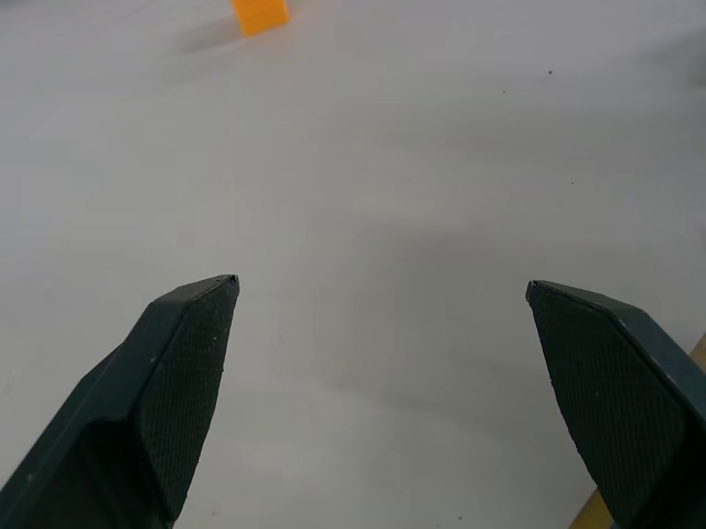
| range to point (190, 385) | 0.073 meters |
| distance from camera to point (538, 346) | 0.108 meters |
| point (190, 385) to point (656, 439) straight line | 0.072 meters |
| sensor-to-point (656, 439) distance | 0.061 meters |
| depth reading for point (220, 327) | 0.090 meters |
| point (577, 311) camera depth | 0.082 meters |
